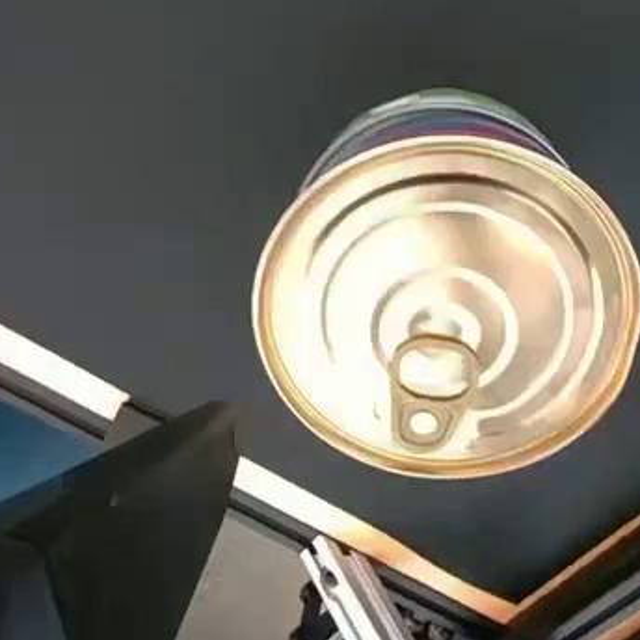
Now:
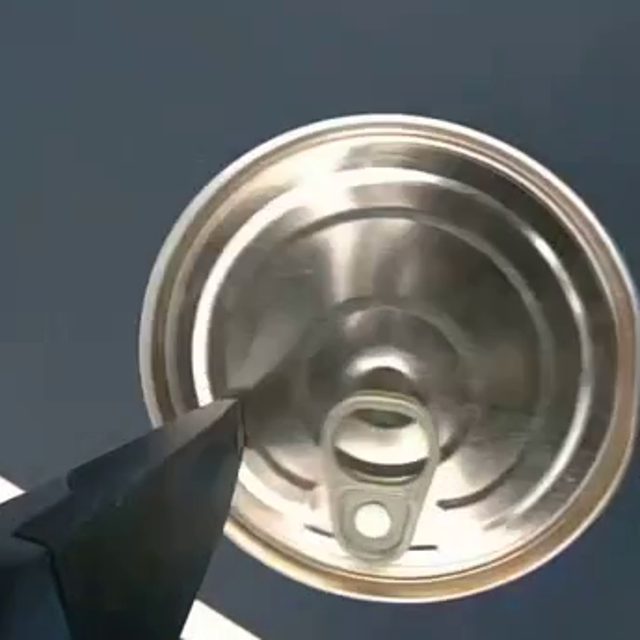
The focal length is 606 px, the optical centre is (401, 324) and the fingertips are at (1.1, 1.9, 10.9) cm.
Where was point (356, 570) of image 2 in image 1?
[407, 455]
